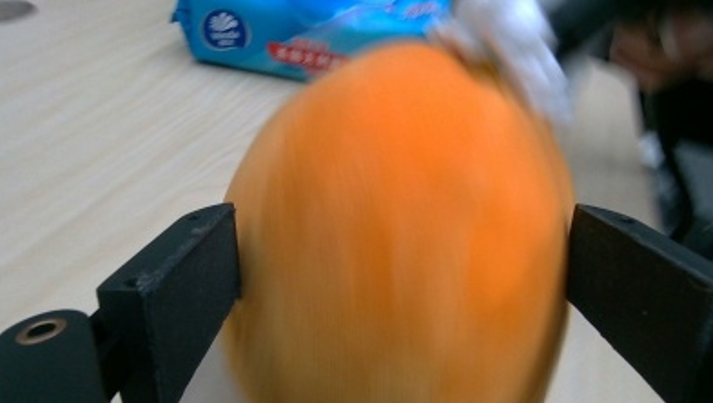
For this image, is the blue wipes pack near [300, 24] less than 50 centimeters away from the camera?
Yes.
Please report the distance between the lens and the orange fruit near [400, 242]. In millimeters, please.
Close to 74 millimeters.
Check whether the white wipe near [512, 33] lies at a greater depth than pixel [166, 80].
No.
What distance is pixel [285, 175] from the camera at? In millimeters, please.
Its depth is about 86 millimeters.
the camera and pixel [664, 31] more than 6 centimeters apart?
Yes.
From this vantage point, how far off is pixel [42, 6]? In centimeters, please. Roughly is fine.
Somewhere near 34 centimeters.
